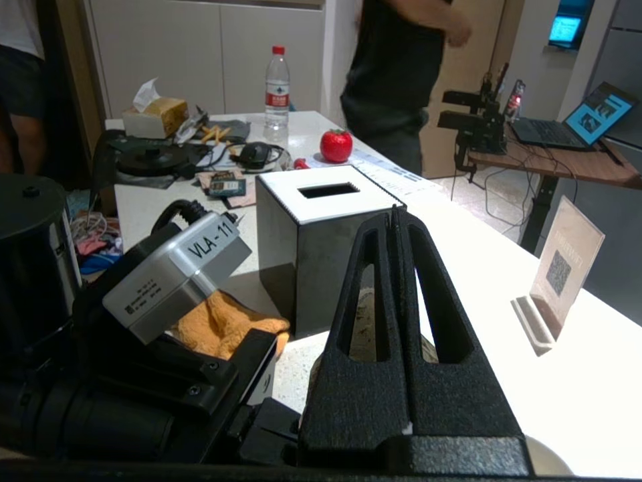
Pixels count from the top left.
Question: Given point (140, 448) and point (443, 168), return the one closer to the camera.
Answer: Point (140, 448)

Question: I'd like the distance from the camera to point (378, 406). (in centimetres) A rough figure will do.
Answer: 7 cm

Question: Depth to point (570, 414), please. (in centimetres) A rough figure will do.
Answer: 42 cm

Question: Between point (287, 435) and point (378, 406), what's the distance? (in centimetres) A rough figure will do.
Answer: 15 cm

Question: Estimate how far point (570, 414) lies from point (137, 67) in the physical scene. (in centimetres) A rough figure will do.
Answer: 221 cm

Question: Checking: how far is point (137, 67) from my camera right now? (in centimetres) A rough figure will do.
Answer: 206 cm

